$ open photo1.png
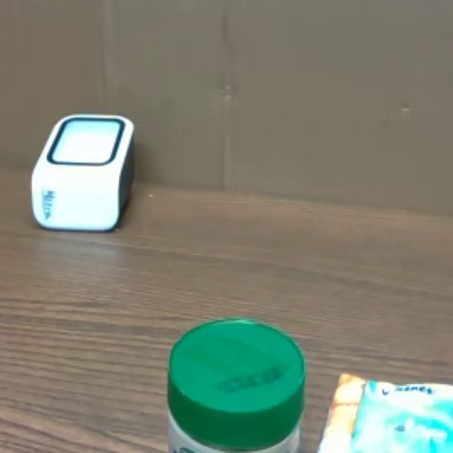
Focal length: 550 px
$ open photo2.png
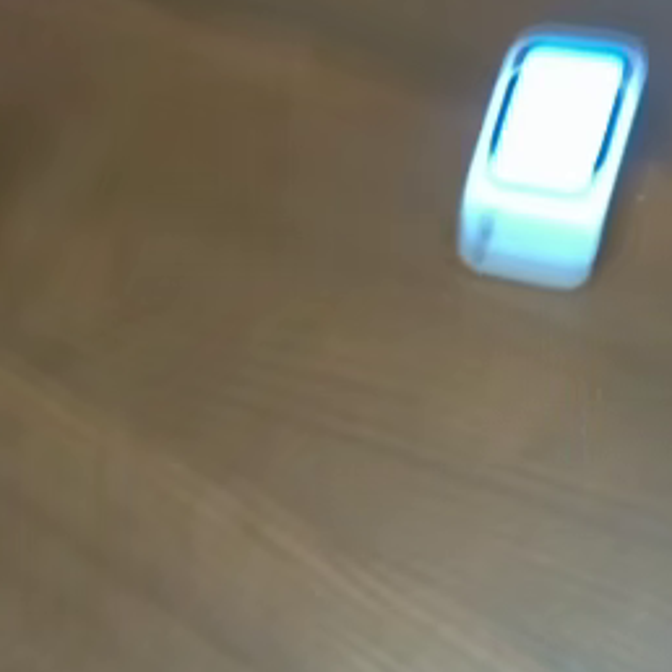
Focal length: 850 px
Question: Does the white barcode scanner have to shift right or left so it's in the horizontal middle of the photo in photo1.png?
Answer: right

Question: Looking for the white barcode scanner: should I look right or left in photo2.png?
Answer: right

